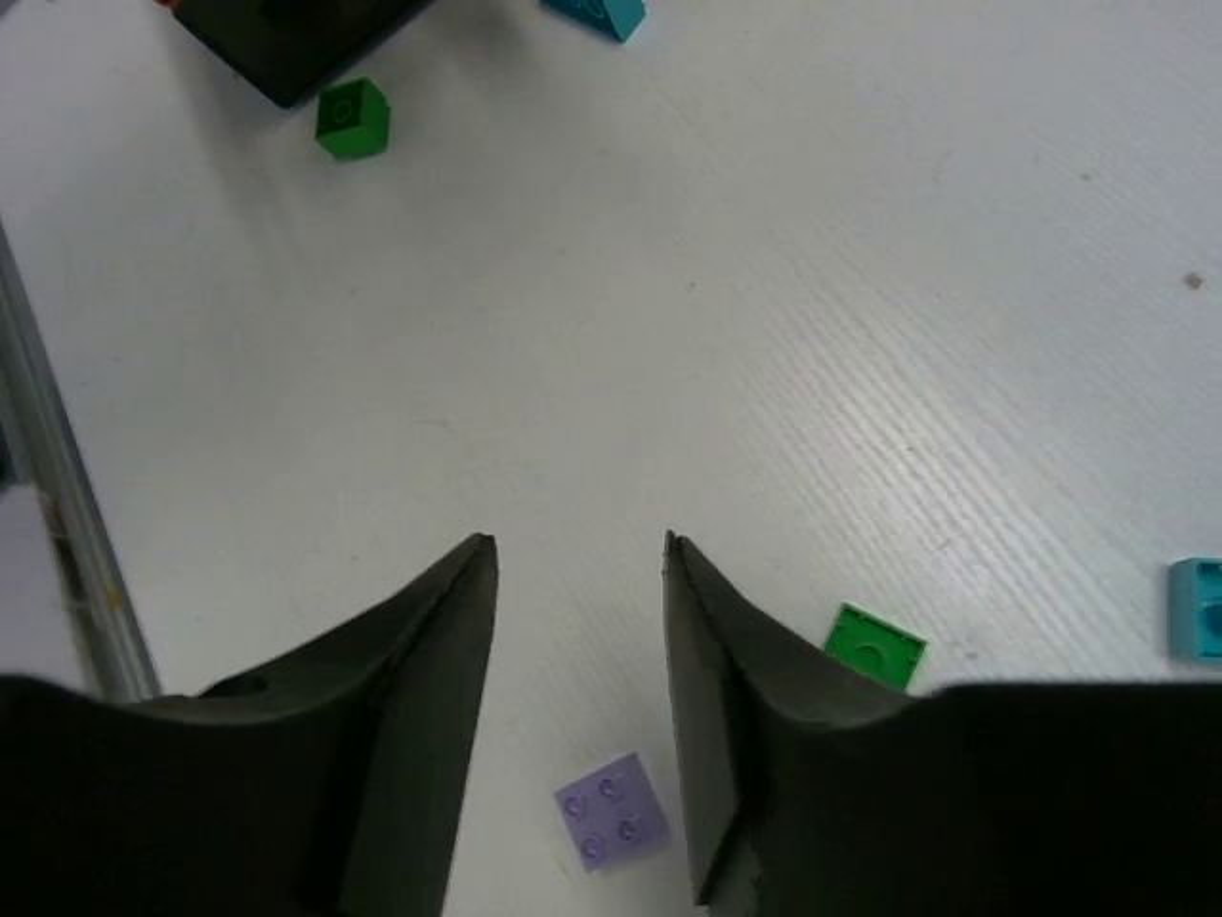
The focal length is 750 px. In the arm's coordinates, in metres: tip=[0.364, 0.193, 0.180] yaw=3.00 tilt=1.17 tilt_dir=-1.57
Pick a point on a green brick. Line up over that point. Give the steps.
Green brick: at (875, 646)
Spot straight below the gripper: (726, 613)
Gap right in the picture ≈ 0.055 m
Gap up in the picture ≈ -0.013 m
Picture right, in the arm's axes = (cos(yaw), sin(yaw)) = (cos(3.00), sin(3.00)) = (-0.990, 0.141)
Picture up, in the arm's axes = (-sin(yaw), cos(yaw)) = (-0.141, -0.990)
Move = gap right × picture right + gap up × picture up = 0.055 × (-0.990, 0.141) + (-0.013) × (-0.141, -0.990) = (-0.053, 0.021) m
New position = tip + move = (0.364, 0.193) + (-0.053, 0.021) = (0.311, 0.214) m
Distance to move = √((-0.053)² + 0.021²) = 0.057 m
Already lined up (within 0.02 m)? 0.057 ≥ 0.02, so no
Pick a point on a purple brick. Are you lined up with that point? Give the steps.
Purple brick: at (611, 812)
Spot straight below the gripper: (726, 613)
Gap right in the picture ≈ -0.043 m
Gap up in the picture ≈ -0.074 m
Picture right, in the arm's axes = (cos(yaw), sin(yaw)) = (cos(3.00), sin(3.00)) = (-0.990, 0.141)
Picture up, in the arm's axes = (-sin(yaw), cos(yaw)) = (-0.141, -0.990)
Move = gap right × picture right + gap up × picture up = -0.043 × (-0.990, 0.141) + (-0.074) × (-0.141, -0.990) = (0.053, 0.067) m
New position = tip + move = (0.364, 0.193) + (0.053, 0.067) = (0.417, 0.260) m
Distance to move = √(0.053² + 0.067²) = 0.085 m
Lined up (within 0.02 m)? 0.085 ≥ 0.02, so no
